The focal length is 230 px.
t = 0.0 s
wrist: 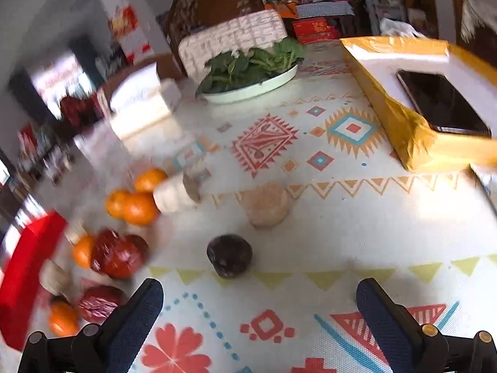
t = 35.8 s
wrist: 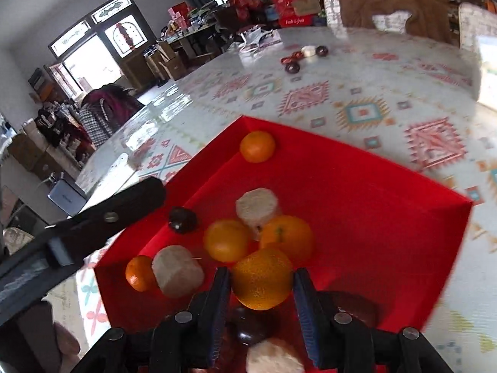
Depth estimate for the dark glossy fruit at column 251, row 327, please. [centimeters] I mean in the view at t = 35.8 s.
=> approximately 12.4 cm
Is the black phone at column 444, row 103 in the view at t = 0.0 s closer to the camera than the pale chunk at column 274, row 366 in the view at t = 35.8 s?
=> no
